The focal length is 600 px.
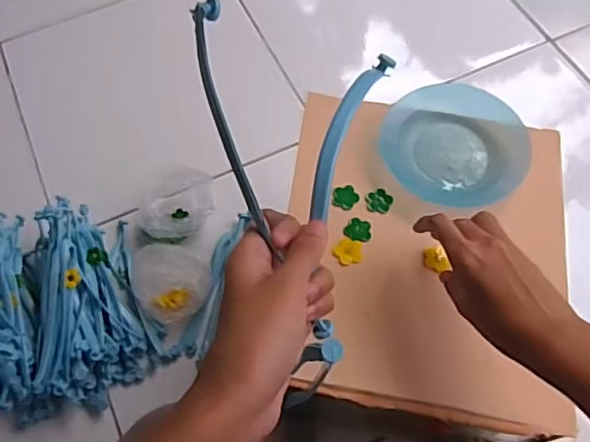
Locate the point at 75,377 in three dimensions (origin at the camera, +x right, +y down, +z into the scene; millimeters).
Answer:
(-243, 171, 656)

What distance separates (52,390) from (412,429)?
39.5 cm

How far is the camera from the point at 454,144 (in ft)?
1.823

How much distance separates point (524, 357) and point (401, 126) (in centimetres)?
24.5

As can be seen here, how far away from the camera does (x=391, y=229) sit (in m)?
0.530

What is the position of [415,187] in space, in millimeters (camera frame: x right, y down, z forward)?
(109, -33, 555)

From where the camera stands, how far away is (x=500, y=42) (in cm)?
103.8

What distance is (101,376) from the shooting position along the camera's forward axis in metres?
0.671

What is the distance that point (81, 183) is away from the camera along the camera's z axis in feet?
2.771

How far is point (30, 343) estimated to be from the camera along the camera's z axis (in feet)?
2.248

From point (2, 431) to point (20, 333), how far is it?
4.68 inches

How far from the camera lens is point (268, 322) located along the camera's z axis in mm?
277

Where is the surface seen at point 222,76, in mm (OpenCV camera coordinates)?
(-118, -236, 948)

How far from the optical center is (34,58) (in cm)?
83.7

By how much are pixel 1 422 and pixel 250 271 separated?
53.6 centimetres

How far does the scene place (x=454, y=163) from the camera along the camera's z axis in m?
0.554

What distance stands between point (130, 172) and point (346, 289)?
48.0 cm
